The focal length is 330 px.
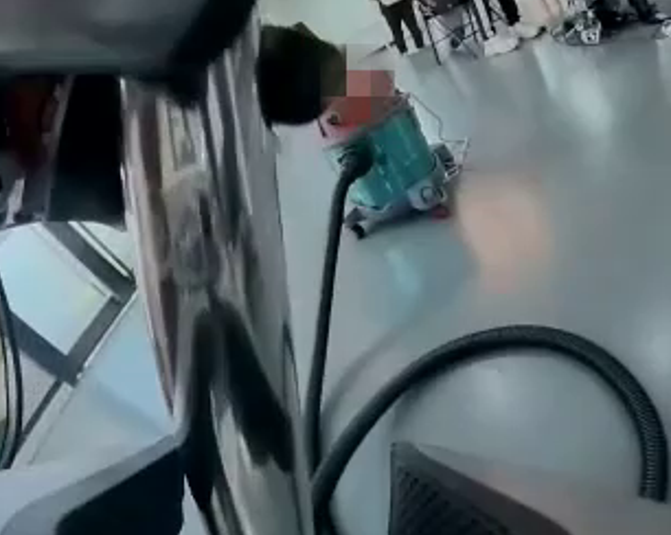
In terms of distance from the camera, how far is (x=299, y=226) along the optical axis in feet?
5.050

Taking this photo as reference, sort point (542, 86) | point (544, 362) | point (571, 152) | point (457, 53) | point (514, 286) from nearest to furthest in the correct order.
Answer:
1. point (544, 362)
2. point (514, 286)
3. point (571, 152)
4. point (542, 86)
5. point (457, 53)

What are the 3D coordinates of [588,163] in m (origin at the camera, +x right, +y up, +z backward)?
(0.702, 0.286, -0.799)

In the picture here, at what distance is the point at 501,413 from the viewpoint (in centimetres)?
50.7

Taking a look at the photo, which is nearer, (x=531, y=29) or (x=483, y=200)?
(x=483, y=200)

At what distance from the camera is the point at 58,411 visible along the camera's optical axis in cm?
154.9

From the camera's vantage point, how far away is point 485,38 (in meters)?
1.839

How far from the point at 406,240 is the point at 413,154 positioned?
252 mm

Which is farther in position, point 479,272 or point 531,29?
point 531,29

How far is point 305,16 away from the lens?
731.2cm

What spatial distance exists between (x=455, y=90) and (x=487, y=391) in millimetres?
1804

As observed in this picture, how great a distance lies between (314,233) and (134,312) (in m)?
1.552

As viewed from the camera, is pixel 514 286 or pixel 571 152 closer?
pixel 514 286

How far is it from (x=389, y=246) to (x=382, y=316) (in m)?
0.279

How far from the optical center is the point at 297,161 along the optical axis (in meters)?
2.569

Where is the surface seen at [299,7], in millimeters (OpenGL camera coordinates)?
(-728, 6565, -7134)

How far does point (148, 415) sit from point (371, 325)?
90.8 centimetres

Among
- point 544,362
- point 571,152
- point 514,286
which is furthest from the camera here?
point 571,152

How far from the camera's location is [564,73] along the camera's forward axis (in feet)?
4.066

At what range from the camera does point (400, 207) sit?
1001 millimetres

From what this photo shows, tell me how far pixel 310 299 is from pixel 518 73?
1560mm

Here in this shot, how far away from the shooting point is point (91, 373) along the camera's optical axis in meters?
1.705

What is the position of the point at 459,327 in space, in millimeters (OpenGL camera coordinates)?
(261, -124, -678)
